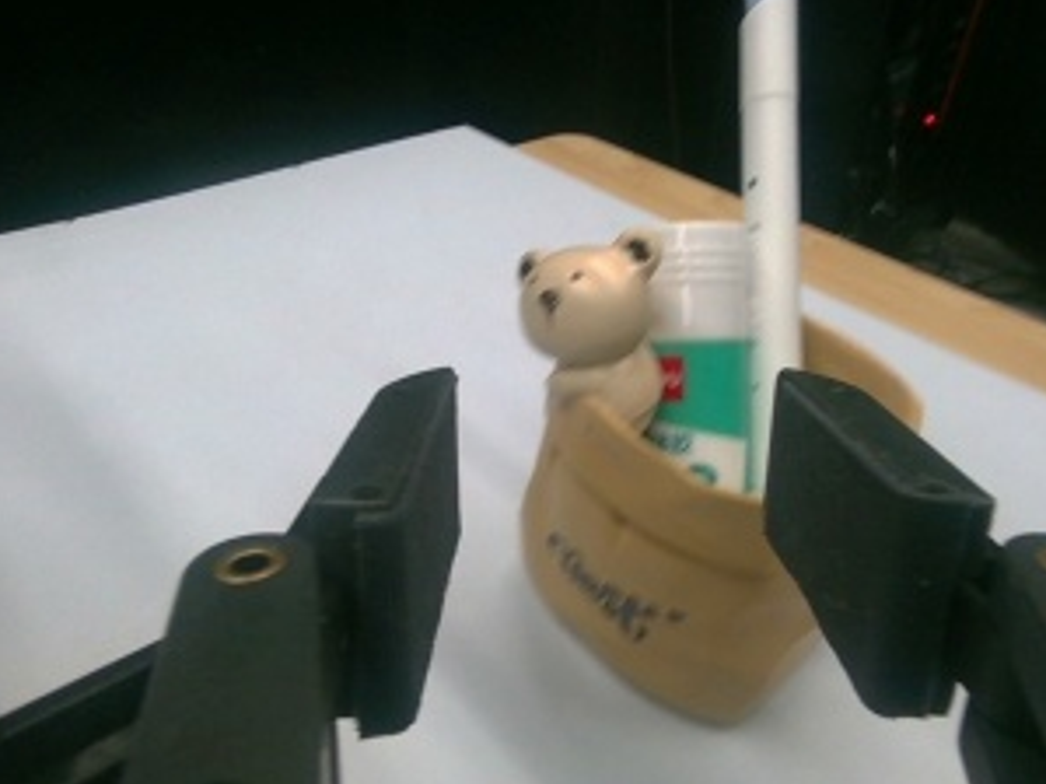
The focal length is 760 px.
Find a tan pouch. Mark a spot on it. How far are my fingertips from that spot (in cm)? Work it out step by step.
Where the fingertips would meet: at (597, 426), depth ~ 11.2 cm
Tan pouch: at (662, 579), depth ~ 15.7 cm
Forward = object depth - fingertip depth = 15.7 - 11.2 = 4.5 cm
Right of the fingertips ~ 1.7 cm
Down from the fingertips ~ 3.4 cm
Total distance = sqrt(forward**2 + right**2 + down**2) = sqrt(4.5**2 + 1.7**2 + 3.4**2) = 5.9 cm
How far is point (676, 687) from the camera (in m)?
0.174
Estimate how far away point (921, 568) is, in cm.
7.1
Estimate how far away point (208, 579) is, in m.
0.063
